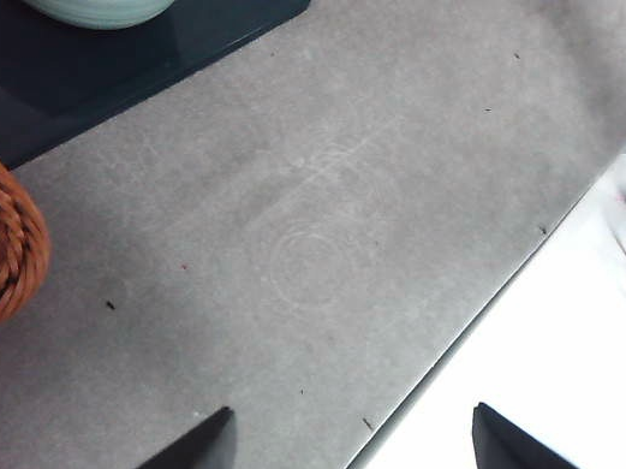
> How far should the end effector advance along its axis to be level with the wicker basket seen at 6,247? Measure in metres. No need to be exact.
About 0.11 metres along the axis.
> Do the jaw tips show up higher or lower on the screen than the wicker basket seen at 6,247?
The jaw tips are lower in the image.
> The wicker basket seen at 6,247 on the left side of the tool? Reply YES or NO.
YES.
